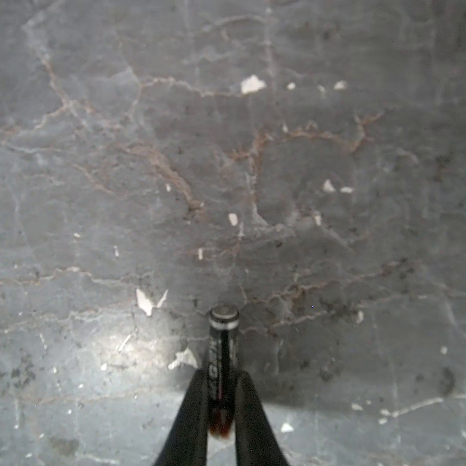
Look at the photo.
Prompt: Let's figure out how wide the battery is. Answer in a sentence.
Response: The battery is approximately 11 mm in width.

Prompt: How far does the camera sit from the battery? Answer in a sentence.
Response: The distance from the camera to the battery is 91 mm.

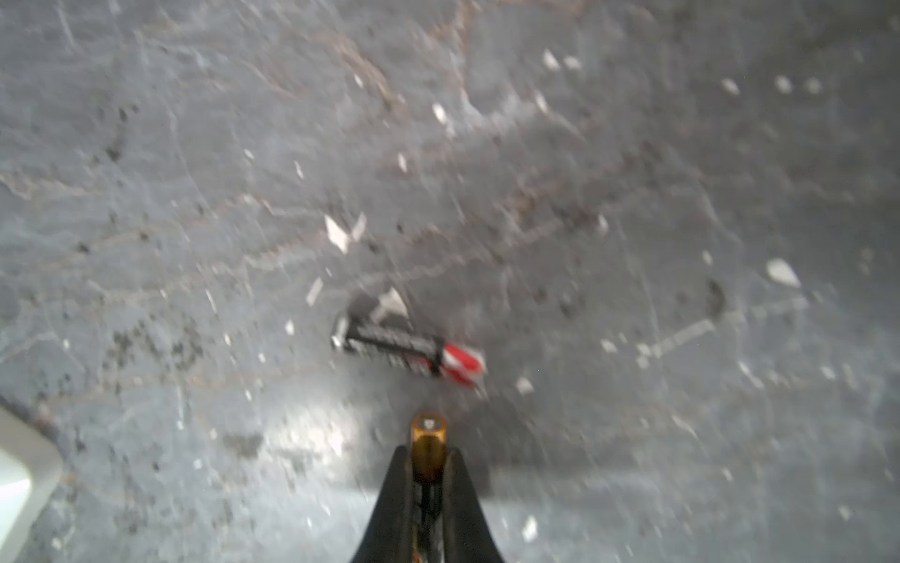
Prompt: How far does the camera sit from the red-ended battery? Answer in a sentence.
Response: The distance from the camera to the red-ended battery is 89 mm.

